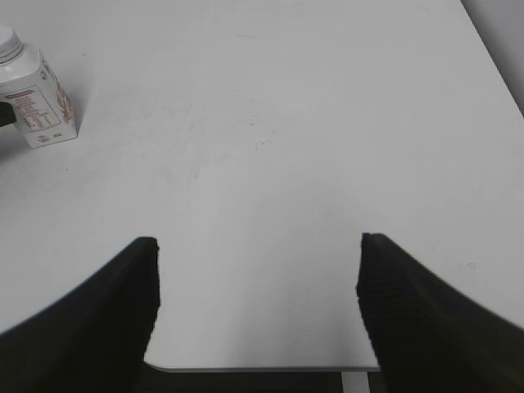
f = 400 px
Figure out whether the bottle lies left or right of the hand.
Answer: left
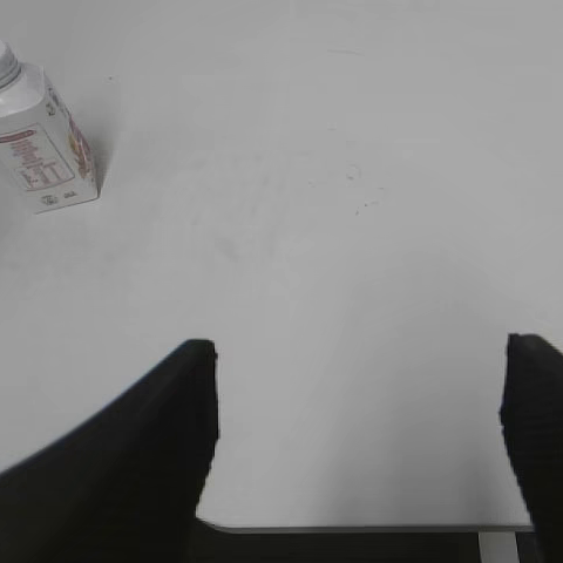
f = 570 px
Figure out whether the cap seen at [2, 62] lies left or right of the hand.
Answer: left
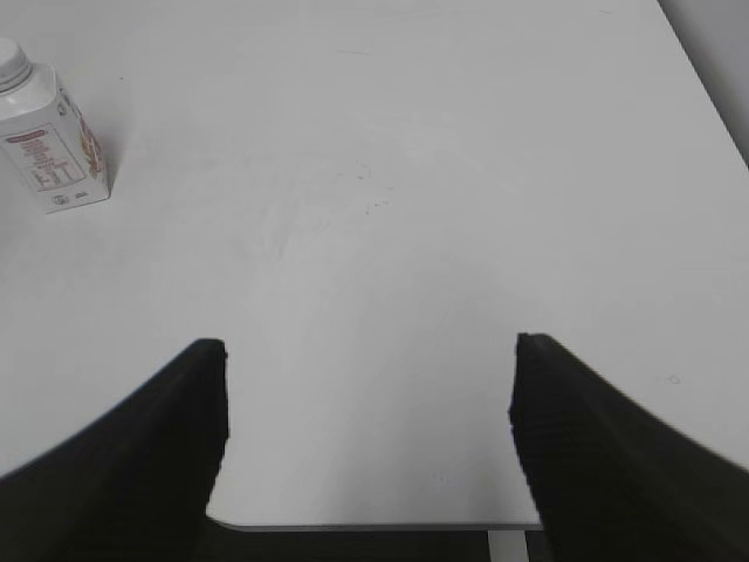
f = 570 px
Figure out whether the cap seen at [12, 64] lies left or right of the hand.
Answer: left
